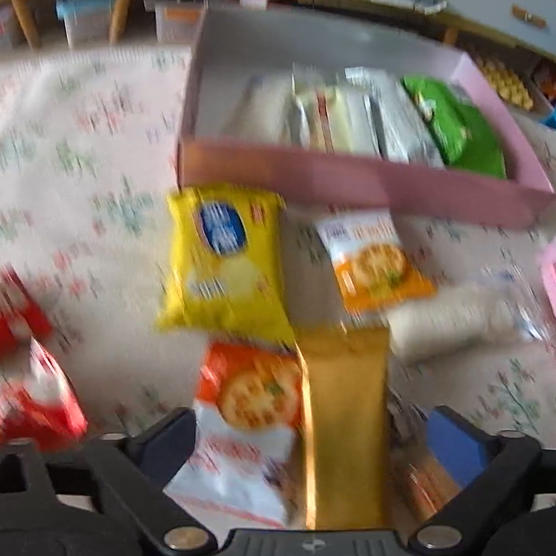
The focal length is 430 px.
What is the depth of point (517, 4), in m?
0.781
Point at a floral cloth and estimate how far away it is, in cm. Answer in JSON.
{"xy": [42, 167], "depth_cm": 22.1}
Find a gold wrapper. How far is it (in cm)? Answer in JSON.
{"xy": [345, 424], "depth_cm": 16.9}
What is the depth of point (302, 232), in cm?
24.0
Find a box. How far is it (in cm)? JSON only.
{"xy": [240, 45], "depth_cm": 31.8}
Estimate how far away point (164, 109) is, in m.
0.266
